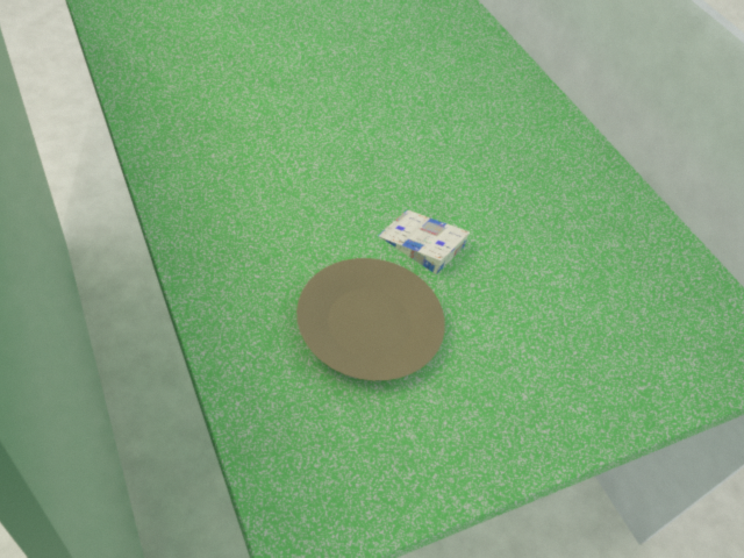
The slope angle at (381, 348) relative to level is 0 deg.
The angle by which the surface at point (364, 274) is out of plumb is 68 deg.
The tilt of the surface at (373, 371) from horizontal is 22 deg.
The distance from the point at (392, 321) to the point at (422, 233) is 16.2 centimetres.
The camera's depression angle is 51 deg.
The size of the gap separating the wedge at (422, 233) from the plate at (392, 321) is 3.5 centimetres.
